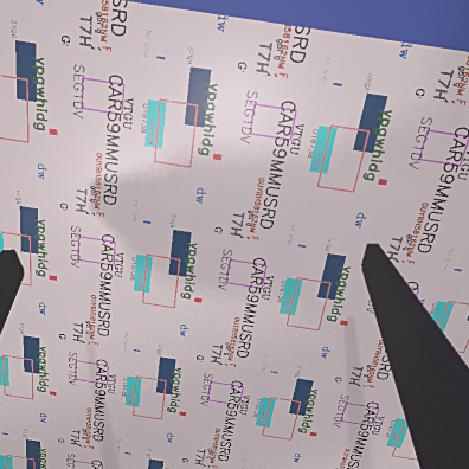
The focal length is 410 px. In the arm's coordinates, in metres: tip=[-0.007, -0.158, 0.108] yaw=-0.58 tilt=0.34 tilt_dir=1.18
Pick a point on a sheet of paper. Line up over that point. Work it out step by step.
Sheet of paper: pixel (184, 230)
Spot straight below the gripper: (204, 218)
Offset right in the picture: about -0.008 m
Offset up in the picture: about -0.005 m
Picture right, in the arm's axes = (cos(yaw), sin(yaw)) = (cos(-0.58), sin(-0.58)) = (0.836, -0.548)
Picture up, in the arm's axes = (-sin(yaw), cos(yaw)) = (0.548, 0.836)
Move = offset right * picture right + offset up * picture up = -0.008 * (0.836, -0.548) + (-0.005) * (0.548, 0.836) = (-0.009, 0.000) m
Target = tip + move = (-0.007, -0.158) + (-0.009, 0.000) = (-0.016, -0.158) m
Length of the move = sqrt((-0.009)^2 + 0.000^2) = 0.009 m
Lined up before the move (within 0.02 m)? 0.009 < 0.02, so yes
